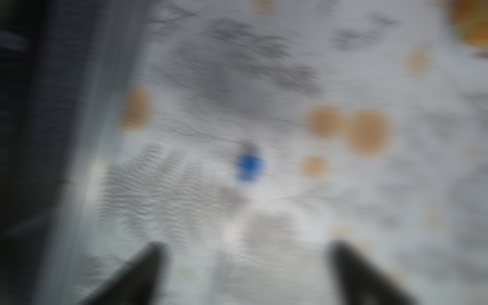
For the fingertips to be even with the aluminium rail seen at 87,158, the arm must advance 109 millimetres.
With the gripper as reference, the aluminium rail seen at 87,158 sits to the left.
